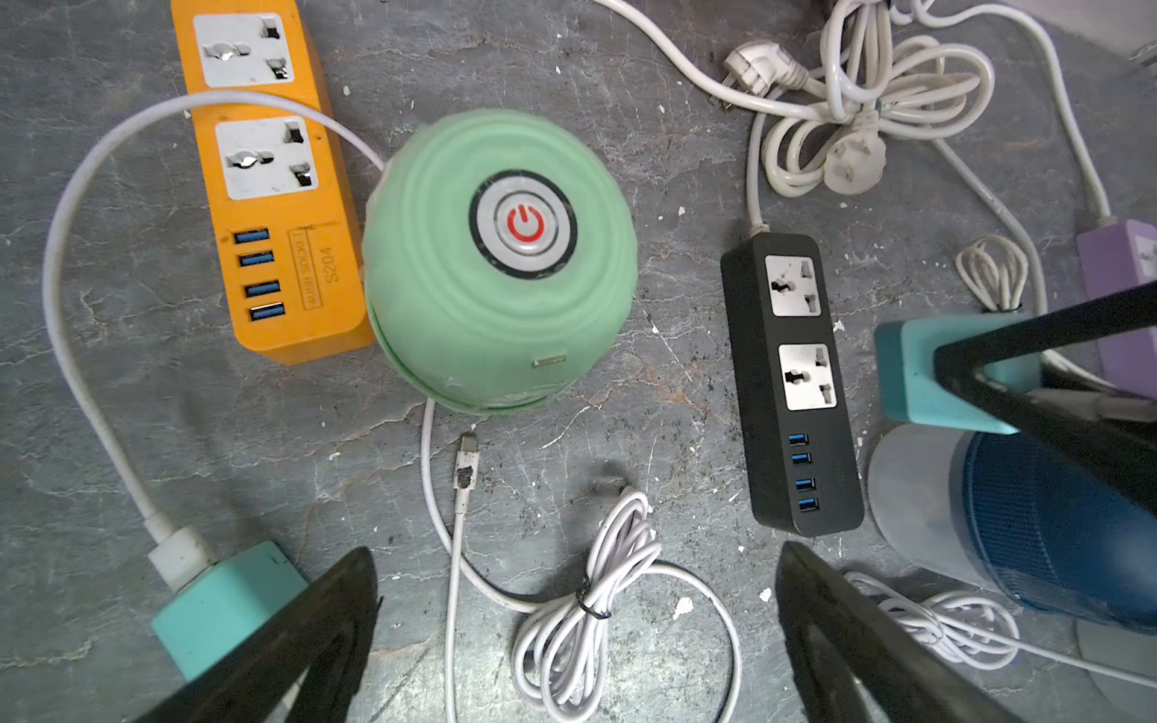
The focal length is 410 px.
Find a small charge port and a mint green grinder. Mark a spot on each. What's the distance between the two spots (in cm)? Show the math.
Small charge port: at (549, 359), depth ≈ 10.8 cm
Mint green grinder: at (501, 263), depth ≈ 10.5 cm
Difference across the image ≈ 2.6 cm
Depth difference = 10.8 - 10.5 = 0.3 cm
Distance = sqrt(difference across the image^2 + depth difference^2) = sqrt(2.6^2 + 0.3^2) = 2.6 cm
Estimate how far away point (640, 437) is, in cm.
22.8
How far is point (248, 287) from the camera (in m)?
0.17
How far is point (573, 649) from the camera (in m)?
0.18
